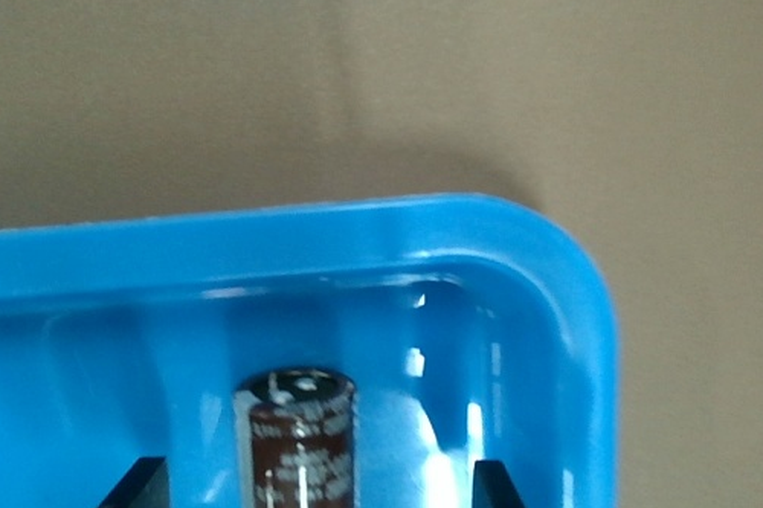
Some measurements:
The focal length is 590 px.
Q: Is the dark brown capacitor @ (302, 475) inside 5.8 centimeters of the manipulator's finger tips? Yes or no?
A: yes
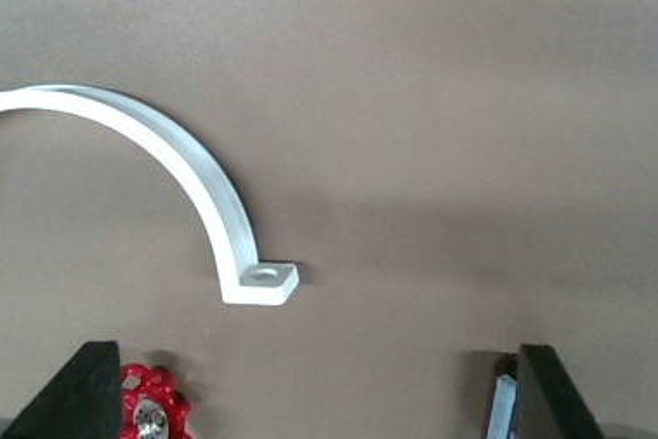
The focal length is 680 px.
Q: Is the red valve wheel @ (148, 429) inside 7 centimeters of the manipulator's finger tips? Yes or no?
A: no
